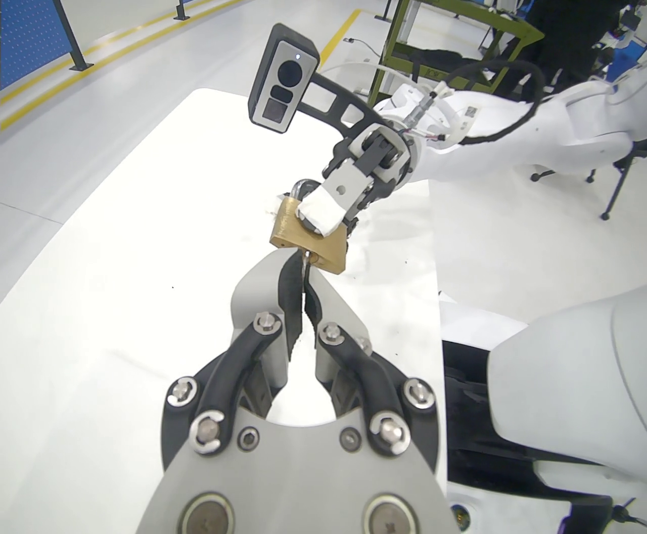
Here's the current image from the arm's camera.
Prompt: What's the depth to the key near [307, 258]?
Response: 13.1 centimeters.

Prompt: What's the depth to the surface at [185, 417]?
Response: 6.4 centimeters.

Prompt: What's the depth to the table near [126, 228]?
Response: 35.9 centimeters.

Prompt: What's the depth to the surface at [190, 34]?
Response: 218.8 centimeters.

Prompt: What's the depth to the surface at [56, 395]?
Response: 24.2 centimeters.

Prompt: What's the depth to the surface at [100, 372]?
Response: 26.2 centimeters.

